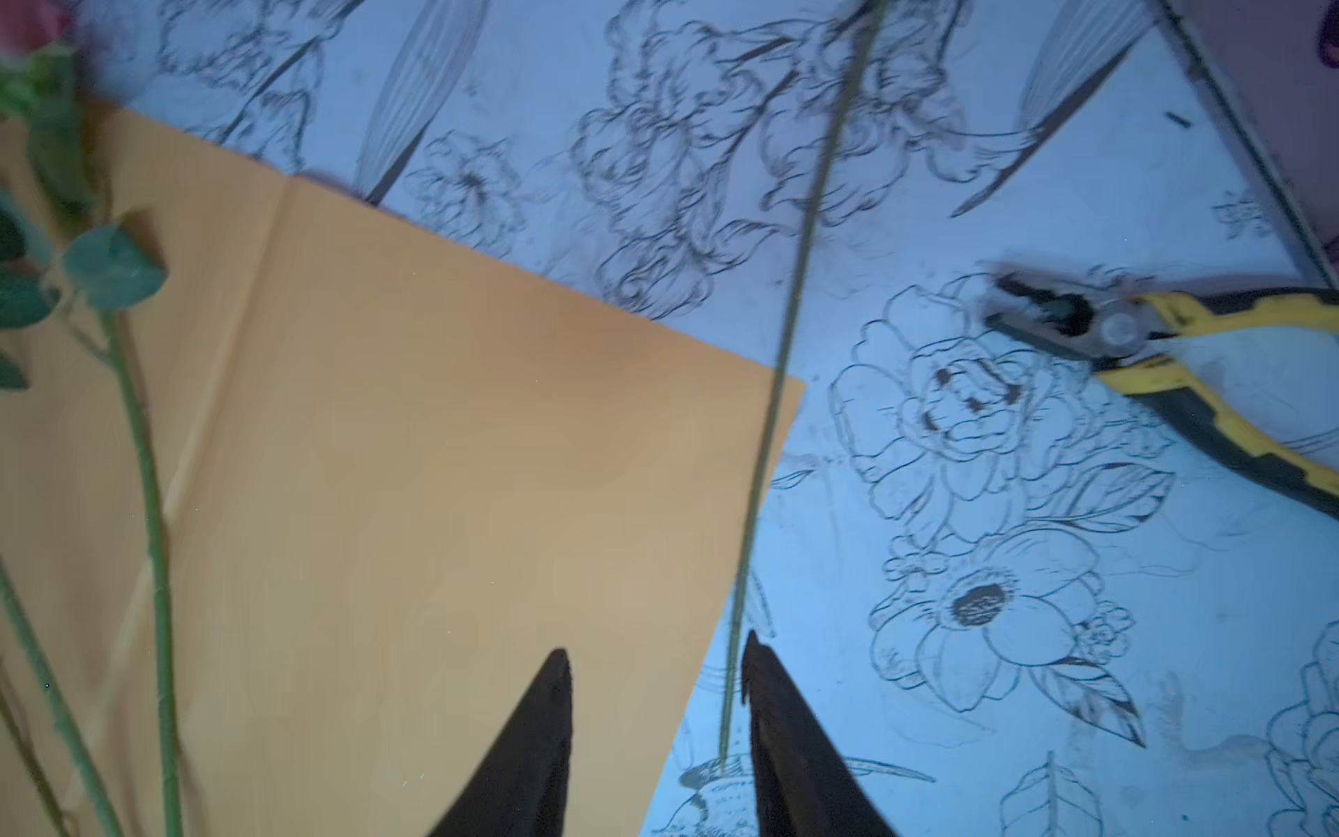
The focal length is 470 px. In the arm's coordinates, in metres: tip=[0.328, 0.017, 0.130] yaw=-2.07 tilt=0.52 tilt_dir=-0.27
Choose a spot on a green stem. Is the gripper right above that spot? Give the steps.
Green stem: at (109, 321)
Where the gripper would land: (687, 536)
Error right in the image ≈ -0.302 m
Error up in the image ≈ 0.099 m
Image right, in the arm's axes = (cos(yaw), sin(yaw)) = (cos(-2.07), sin(-2.07)) = (-0.479, -0.878)
Image up, in the arm's axes = (-sin(yaw), cos(yaw)) = (0.878, -0.479)
Move = error right · image right + error up · image up = -0.302 · (-0.479, -0.878) + 0.099 · (0.878, -0.479) = (0.232, 0.218) m
Target = tip + move = (0.328, 0.017) + (0.232, 0.218) = (0.560, 0.235) m
Distance to move = √(0.232² + 0.218²) = 0.318 m
Lined up (within 0.02 m)? 0.318 ≥ 0.02, so no
